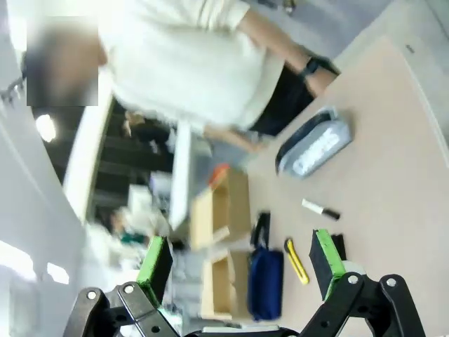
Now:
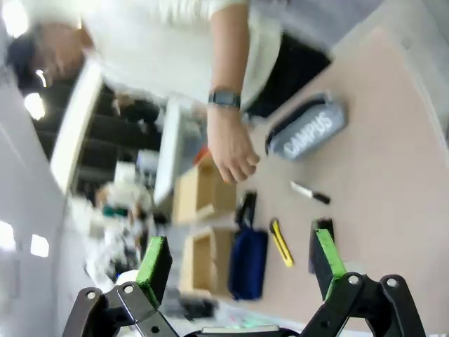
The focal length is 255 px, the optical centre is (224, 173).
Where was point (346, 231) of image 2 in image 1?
[359, 245]
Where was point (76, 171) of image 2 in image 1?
[91, 196]
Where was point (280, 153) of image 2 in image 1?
[290, 171]
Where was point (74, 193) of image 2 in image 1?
[91, 220]
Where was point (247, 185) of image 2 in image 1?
[260, 205]
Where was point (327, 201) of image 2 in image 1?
[337, 217]
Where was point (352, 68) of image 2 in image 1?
[355, 82]
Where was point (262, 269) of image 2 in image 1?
[278, 288]
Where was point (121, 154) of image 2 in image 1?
[133, 177]
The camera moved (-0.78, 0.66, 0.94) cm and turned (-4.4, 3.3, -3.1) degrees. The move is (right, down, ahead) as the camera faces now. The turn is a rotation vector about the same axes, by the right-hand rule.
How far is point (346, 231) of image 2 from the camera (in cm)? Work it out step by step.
In image 1: (359, 245)
Lens distortion: too large to triangulate
Depth by eye ~ 45.4 cm
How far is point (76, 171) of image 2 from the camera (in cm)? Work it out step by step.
In image 1: (91, 196)
Lens distortion: too large to triangulate
Depth by eye ~ 584.9 cm
